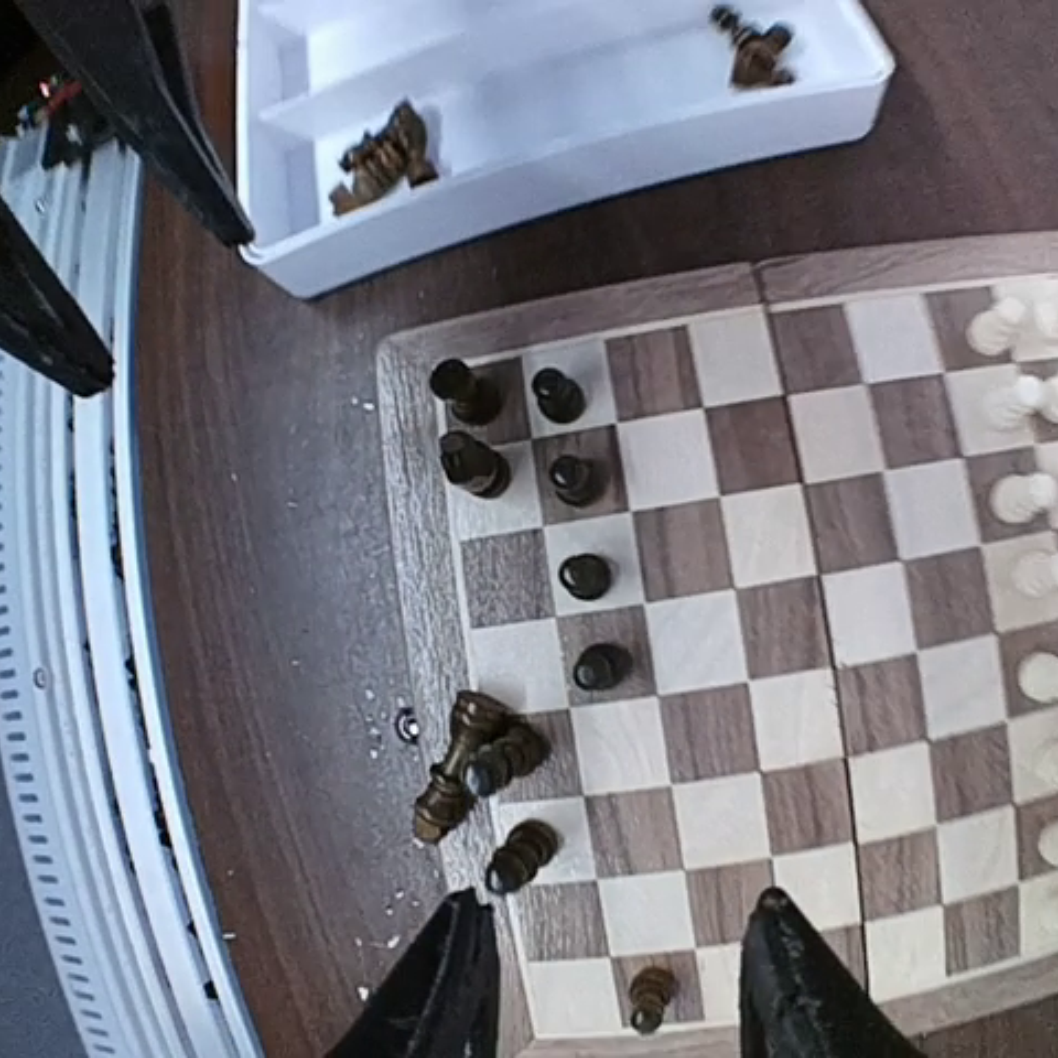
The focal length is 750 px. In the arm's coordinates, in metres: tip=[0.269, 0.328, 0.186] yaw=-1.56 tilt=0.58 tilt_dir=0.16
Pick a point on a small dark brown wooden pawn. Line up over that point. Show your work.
Small dark brown wooden pawn: at (472, 397)
Spot straight below the gripper: (659, 759)
Gap right in the image ≈ -0.058 m
Gap up in the image ≈ 0.120 m
Image right, in the arm's axes = (cos(yaw), sin(yaw)) = (cos(-1.56), sin(-1.56)) = (0.011, -1.000)
Image up, in the arm's axes = (-sin(yaw), cos(yaw)) = (1.000, 0.011)
Move = gap right · image right + gap up · image up = -0.058 · (0.011, -1.000) + 0.120 · (1.000, 0.011) = (0.119, 0.059) m
New position = tip + move = (0.269, 0.328) + (0.119, 0.059) = (0.388, 0.387) m
Length of the move = √(0.119² + 0.059²) = 0.133 m
Lined up before moving (within 0.02 m)? 0.133 ≥ 0.02, so no
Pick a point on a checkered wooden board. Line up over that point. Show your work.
Checkered wooden board: at (821, 732)
Spot straight below the gripper: (659, 759)
Gap right in the image ≈ 0.053 m
Gap up in the image ≈ 0.006 m
Image right, in the arm's axes = (cos(yaw), sin(yaw)) = (cos(-1.56), sin(-1.56)) = (0.011, -1.000)
Image up, in the arm's axes = (-sin(yaw), cos(yaw)) = (1.000, 0.011)
Move = gap right · image right + gap up · image up = 0.053 · (0.011, -1.000) + 0.006 · (1.000, 0.011) = (0.007, -0.053) m
New position = tip + move = (0.269, 0.328) + (0.007, -0.053) = (0.276, 0.275) m
Length of the move = √(0.007² + (-0.053)²) = 0.053 m
Lined up before moving (within 0.02 m)? 0.053 ≥ 0.02, so no
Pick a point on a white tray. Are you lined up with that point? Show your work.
White tray: at (560, 104)
Spot straight below the gripper: (659, 759)
Gap right in the image ≈ -0.033 m
Gap up in the image ≈ 0.267 m
Image right, in the arm's axes = (cos(yaw), sin(yaw)) = (cos(-1.56), sin(-1.56)) = (0.011, -1.000)
Image up, in the arm's axes = (-sin(yaw), cos(yaw)) = (1.000, 0.011)
Move = gap right · image right + gap up · image up = -0.033 · (0.011, -1.000) + 0.267 · (1.000, 0.011) = (0.267, 0.036) m
New position = tip + move = (0.269, 0.328) + (0.267, 0.036) = (0.536, 0.364) m
Length of the move = √(0.267² + 0.036²) = 0.269 m
Lined up (within 0.02 m)? 0.269 ≥ 0.02, so no
